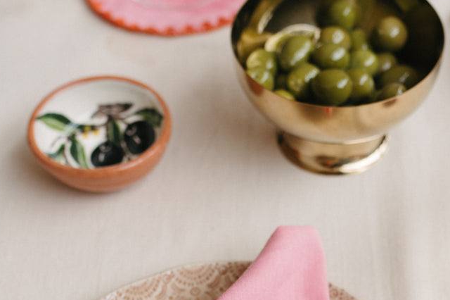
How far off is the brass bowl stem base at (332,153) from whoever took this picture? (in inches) 28.0 inches, roughly.
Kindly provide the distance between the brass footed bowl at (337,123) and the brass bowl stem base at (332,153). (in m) The distance is about 0.056 meters.
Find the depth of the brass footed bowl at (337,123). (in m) It's 0.657 meters away.
